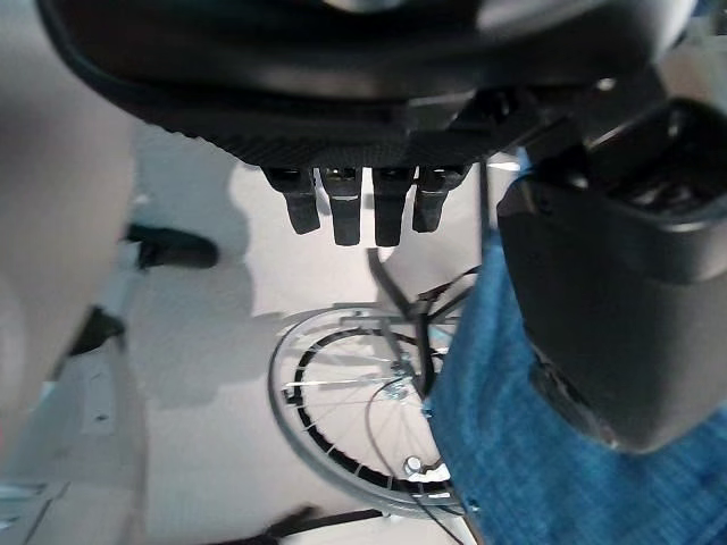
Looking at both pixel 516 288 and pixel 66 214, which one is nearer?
pixel 516 288

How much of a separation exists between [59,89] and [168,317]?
0.55m

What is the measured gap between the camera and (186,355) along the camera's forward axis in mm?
698

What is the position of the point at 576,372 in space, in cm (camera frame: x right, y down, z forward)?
(4.5, 2.0, 7.9)

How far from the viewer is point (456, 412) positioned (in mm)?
375

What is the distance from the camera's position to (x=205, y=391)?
2.395 ft

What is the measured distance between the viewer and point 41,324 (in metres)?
0.21

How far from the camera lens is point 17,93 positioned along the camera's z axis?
165 millimetres

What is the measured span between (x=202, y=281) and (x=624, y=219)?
70.7 centimetres

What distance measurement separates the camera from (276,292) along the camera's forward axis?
0.70m

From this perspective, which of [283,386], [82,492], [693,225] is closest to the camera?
[693,225]

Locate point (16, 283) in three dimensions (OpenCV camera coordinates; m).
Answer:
(-0.195, -0.002, 0.181)

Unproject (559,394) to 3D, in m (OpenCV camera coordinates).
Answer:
(0.048, 0.029, 0.091)

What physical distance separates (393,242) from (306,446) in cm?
46.9

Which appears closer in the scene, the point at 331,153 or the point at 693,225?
the point at 693,225

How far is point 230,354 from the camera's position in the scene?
719 mm

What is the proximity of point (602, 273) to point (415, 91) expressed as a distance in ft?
0.14

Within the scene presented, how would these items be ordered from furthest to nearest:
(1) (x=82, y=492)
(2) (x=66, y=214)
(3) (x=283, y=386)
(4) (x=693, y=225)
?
(3) (x=283, y=386) → (1) (x=82, y=492) → (2) (x=66, y=214) → (4) (x=693, y=225)

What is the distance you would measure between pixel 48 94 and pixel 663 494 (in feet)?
1.31

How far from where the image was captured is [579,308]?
0.07 metres

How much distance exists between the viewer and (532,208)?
2.62 inches

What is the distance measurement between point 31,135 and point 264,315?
0.56 meters
